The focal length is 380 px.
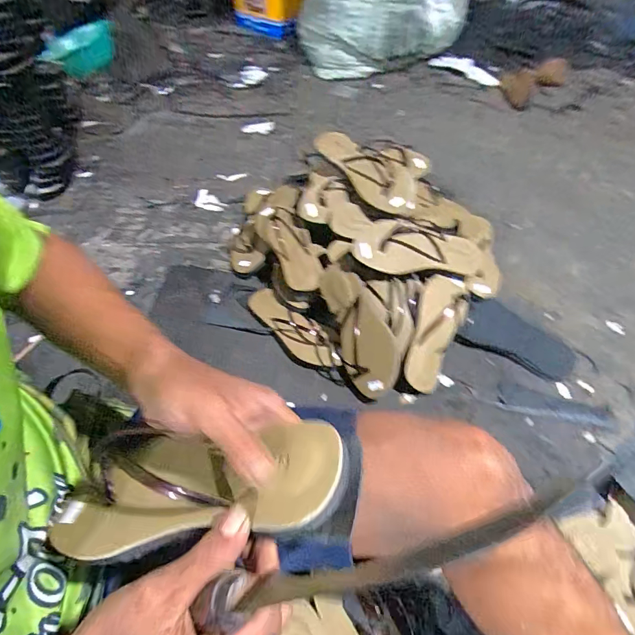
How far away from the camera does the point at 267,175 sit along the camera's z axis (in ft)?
3.561

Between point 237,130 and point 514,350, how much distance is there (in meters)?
1.007

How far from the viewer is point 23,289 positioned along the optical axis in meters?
0.304

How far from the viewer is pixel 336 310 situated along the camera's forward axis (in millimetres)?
718

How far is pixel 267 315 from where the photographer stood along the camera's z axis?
0.752 metres

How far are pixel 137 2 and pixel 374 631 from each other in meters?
2.213

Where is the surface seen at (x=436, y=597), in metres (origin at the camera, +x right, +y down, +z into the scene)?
(0.160, 0.380, 0.487)

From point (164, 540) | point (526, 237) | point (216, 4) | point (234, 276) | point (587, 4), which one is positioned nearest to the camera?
point (164, 540)

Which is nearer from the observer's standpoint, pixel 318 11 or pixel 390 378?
pixel 390 378

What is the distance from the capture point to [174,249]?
0.882 meters

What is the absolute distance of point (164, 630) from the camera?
0.168m

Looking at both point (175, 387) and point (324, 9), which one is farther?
point (324, 9)

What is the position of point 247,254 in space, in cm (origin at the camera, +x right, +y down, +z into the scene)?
(-15.3, -13.0, 83.2)

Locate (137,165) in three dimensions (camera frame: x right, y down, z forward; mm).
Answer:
(-508, -417, 1089)

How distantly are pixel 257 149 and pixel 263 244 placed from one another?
1.648ft

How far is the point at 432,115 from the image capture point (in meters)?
1.322

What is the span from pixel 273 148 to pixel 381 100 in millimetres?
459

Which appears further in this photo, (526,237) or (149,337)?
(526,237)

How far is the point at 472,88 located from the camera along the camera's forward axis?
4.780ft

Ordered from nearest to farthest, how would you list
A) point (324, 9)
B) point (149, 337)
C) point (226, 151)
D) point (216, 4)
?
point (149, 337), point (226, 151), point (324, 9), point (216, 4)

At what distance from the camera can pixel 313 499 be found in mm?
196

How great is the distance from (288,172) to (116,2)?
127.8cm

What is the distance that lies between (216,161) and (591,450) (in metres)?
1.111
